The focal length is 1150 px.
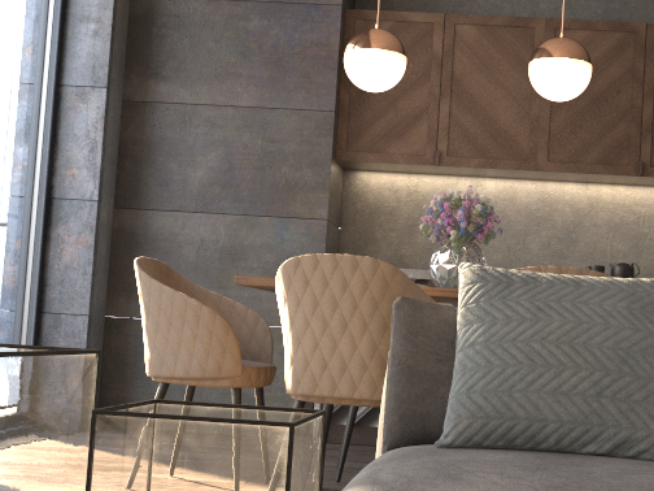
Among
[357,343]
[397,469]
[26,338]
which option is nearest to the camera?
[397,469]

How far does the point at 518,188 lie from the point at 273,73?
5.12 feet

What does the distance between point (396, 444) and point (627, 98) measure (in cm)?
416

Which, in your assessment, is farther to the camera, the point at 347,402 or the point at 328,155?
the point at 328,155

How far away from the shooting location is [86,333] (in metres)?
6.12

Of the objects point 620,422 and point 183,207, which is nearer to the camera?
point 620,422

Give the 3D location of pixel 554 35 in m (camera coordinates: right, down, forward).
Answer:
(1.28, -1.18, 6.35)

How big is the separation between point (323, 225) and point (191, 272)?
0.77 meters

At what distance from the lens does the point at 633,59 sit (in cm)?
627

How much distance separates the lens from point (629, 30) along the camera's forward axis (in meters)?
6.28

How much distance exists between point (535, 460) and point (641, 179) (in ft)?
14.7

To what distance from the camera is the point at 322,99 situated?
20.9ft

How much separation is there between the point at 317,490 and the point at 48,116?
18.0 feet

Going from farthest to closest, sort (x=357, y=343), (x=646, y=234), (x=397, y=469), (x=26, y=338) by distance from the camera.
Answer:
(x=646, y=234)
(x=26, y=338)
(x=357, y=343)
(x=397, y=469)

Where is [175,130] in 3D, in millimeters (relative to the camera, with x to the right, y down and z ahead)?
(-830, -635, 6486)

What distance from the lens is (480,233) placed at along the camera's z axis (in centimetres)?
428

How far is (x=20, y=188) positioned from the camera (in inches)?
234

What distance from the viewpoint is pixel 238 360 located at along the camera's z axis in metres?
4.09

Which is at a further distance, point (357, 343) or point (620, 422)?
point (357, 343)

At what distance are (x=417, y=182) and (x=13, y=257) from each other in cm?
229

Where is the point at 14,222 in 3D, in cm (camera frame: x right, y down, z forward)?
(-154, -11, 590)

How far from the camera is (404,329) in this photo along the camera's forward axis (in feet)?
8.61

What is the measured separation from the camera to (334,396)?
3505 mm
